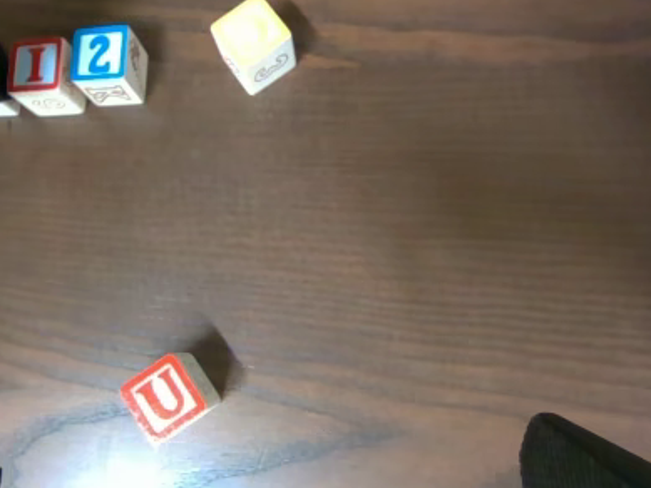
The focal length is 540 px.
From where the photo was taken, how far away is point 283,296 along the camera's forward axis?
10.53 inches

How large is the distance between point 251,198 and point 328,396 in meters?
0.11

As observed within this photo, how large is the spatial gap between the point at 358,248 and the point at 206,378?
9.7cm

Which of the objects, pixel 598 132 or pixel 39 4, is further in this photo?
pixel 39 4

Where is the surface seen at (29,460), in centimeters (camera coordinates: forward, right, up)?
(25.5, -15.1, -11.1)

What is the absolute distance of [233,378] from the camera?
0.26m

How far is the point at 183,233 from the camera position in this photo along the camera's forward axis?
0.28 metres

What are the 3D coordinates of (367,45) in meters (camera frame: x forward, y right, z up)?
(0.290, 0.021, 0.103)

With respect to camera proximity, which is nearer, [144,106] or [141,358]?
[141,358]

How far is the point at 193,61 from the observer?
0.960 feet

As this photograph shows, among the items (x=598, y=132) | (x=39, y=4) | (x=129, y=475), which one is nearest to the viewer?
(x=129, y=475)

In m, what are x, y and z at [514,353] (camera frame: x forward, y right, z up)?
(0.259, 0.085, -0.050)

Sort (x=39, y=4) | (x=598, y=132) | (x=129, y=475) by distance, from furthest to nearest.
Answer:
(x=39, y=4), (x=598, y=132), (x=129, y=475)

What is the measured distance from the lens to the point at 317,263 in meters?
0.27

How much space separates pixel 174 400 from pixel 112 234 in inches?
3.89

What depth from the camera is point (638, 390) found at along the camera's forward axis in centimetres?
25.5

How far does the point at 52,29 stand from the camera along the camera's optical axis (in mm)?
300

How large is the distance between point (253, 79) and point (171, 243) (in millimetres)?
93

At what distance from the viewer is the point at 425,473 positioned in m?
0.25

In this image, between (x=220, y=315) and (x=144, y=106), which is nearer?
(x=220, y=315)

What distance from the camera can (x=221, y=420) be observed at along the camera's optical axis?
0.843 ft

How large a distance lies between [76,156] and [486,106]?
21.6cm
